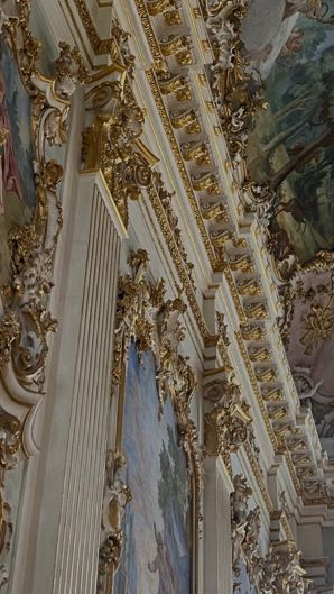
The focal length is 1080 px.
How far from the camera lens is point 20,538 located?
6.03 meters

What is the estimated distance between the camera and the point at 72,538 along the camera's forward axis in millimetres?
6419

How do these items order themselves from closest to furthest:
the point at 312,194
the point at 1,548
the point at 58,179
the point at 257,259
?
1. the point at 1,548
2. the point at 58,179
3. the point at 257,259
4. the point at 312,194

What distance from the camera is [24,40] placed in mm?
6897

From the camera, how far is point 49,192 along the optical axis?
23.2 feet

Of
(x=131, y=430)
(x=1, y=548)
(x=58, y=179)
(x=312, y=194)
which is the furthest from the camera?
(x=312, y=194)

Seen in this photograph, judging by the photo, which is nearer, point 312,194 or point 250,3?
point 250,3

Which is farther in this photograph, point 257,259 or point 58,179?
point 257,259

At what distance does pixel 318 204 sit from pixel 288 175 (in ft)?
4.54

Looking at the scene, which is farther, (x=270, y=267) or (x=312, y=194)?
(x=312, y=194)

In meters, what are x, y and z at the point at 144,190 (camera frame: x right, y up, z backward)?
(-0.21, 0.99, -10.01)

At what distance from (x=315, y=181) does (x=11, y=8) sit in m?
10.4

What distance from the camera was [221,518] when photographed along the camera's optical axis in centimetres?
1204

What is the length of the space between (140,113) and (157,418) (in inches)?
107

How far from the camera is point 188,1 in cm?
986

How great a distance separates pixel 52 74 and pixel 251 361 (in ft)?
25.4

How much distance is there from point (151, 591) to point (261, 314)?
18.4ft

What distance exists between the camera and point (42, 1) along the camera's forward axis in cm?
754

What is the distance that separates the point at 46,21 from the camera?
7.61 meters

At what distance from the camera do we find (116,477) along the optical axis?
7.71 m

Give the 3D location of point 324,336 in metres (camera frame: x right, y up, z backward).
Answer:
(2.72, -0.66, -18.87)

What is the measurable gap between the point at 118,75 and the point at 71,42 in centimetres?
44

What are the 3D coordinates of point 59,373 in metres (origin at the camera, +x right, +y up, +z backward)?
(-0.66, -0.47, -6.80)
